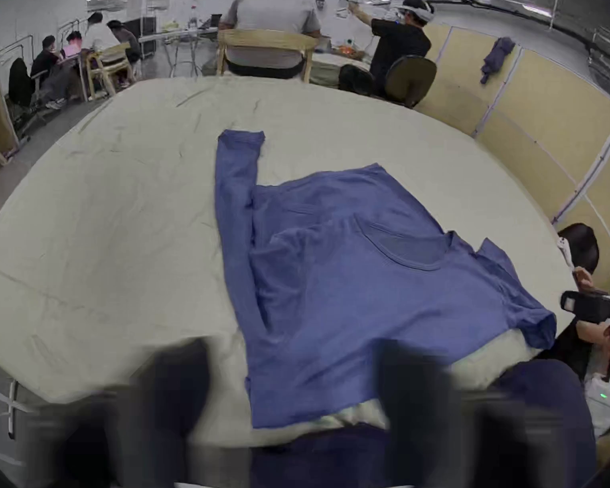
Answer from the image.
Looking at this photo, is the spot at (357, 84) or the spot at (413, 173) farther from where the picture was taken? -> the spot at (357, 84)
Looking at this photo, is the spot at (266, 238) or the spot at (352, 84) farther from where the picture was taken? -> the spot at (352, 84)
Looking at this photo, is the spot at (157, 345) or the spot at (426, 270) farther from where the picture was taken? -> the spot at (426, 270)
70 cm — is the spot at (210, 166) closer than that to the camera? True or false? -> true
